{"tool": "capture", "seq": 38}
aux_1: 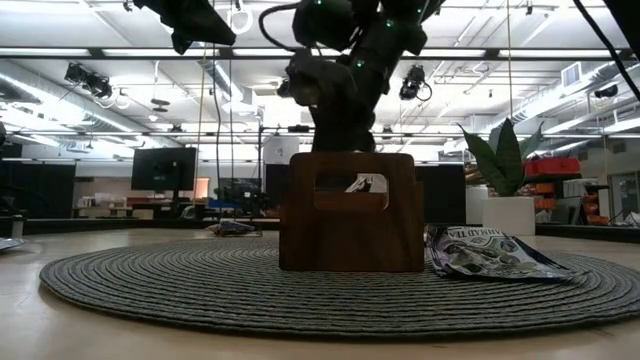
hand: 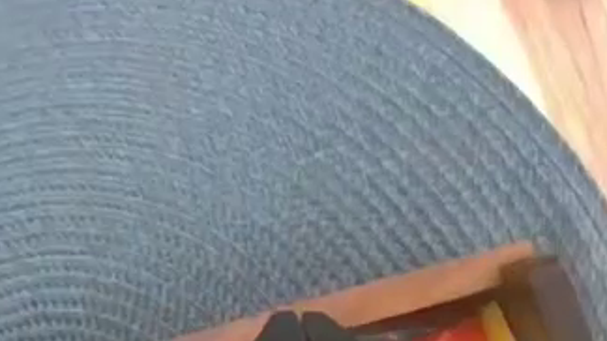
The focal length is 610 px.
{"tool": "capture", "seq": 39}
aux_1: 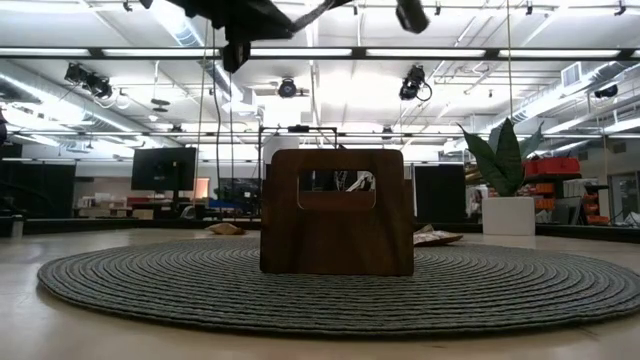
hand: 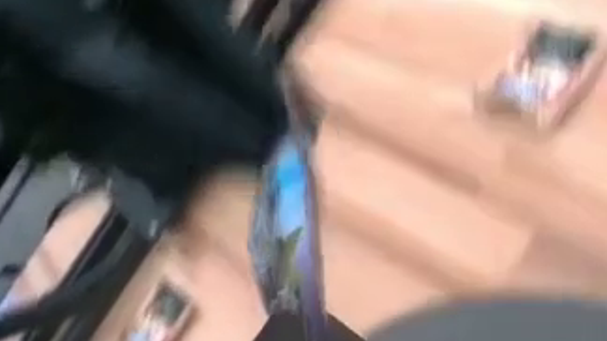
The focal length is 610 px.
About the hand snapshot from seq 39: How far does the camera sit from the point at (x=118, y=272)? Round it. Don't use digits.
Fifty-eight centimetres.

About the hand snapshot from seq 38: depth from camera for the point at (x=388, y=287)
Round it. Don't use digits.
Thirteen centimetres.

